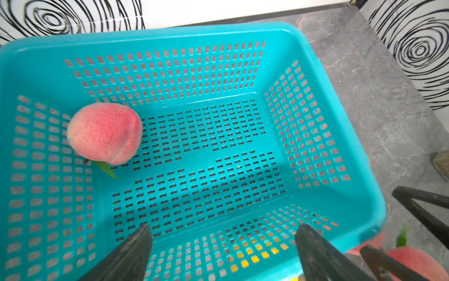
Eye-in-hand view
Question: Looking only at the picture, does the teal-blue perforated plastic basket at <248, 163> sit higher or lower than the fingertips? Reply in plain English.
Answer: In the picture, the teal-blue perforated plastic basket at <248, 163> appears higher than the fingertips.

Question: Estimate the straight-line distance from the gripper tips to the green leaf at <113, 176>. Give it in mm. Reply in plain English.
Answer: The separation between the fingertips and the green leaf at <113, 176> measures 204 mm.

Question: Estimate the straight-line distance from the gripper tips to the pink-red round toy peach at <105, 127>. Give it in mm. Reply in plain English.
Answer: The separation between the fingertips and the pink-red round toy peach at <105, 127> measures 176 mm.

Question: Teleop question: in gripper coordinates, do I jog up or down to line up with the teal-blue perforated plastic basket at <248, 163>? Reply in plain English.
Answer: For pointing at the teal-blue perforated plastic basket at <248, 163>, the required vertical shift in the gripper frame is down.

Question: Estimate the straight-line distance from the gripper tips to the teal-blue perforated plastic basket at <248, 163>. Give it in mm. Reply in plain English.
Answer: The separation between the fingertips and the teal-blue perforated plastic basket at <248, 163> measures 174 mm.

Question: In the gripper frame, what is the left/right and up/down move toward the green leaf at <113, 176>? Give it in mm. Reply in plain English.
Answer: To center the green leaf at <113, 176> on the tool axis, the gripper moves 157 mm to the left and 54 mm down.

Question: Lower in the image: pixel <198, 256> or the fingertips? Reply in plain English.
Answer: In the image, pixel <198, 256> appears lower than the fingertips.

